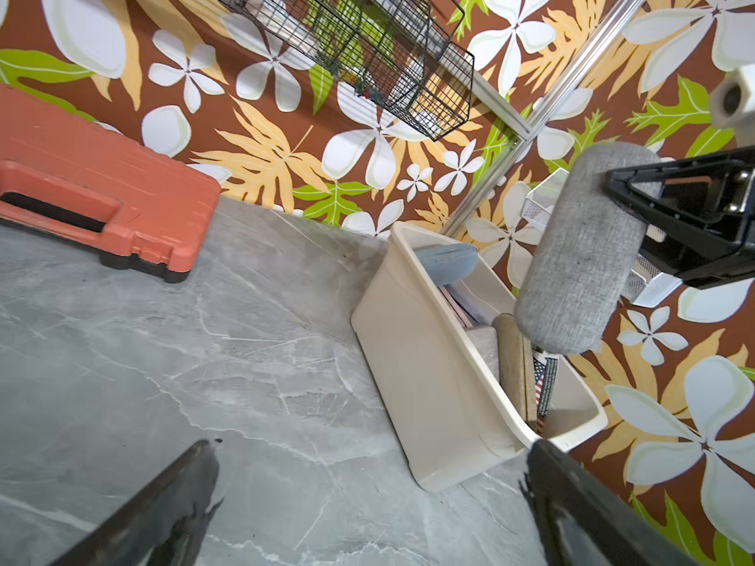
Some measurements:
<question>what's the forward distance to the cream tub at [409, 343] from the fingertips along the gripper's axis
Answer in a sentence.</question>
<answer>To be level with the cream tub at [409, 343], the gripper must still advance 27.0 cm.</answer>
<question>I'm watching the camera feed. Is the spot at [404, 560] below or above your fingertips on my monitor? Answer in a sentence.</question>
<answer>In the camera image, the spot at [404, 560] is below the fingertips.</answer>
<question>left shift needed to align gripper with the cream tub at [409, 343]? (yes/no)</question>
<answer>no</answer>
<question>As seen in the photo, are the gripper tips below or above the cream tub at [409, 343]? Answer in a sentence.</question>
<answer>In the photo, the gripper tips are below the cream tub at [409, 343].</answer>
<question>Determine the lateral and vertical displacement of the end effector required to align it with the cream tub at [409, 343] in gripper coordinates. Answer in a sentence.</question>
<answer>The in-plane displacement from the gripper axis to the cream tub at [409, 343] amounts to 5.1 cm right and 16.7 cm down.</answer>
